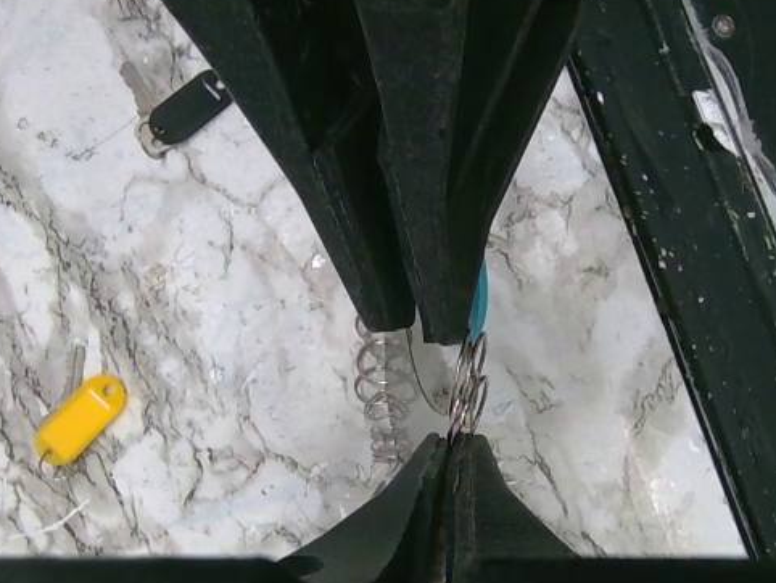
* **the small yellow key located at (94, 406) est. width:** 2.1 cm
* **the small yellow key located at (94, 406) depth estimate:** 29.6 cm
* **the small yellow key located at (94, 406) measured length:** 5.0 cm
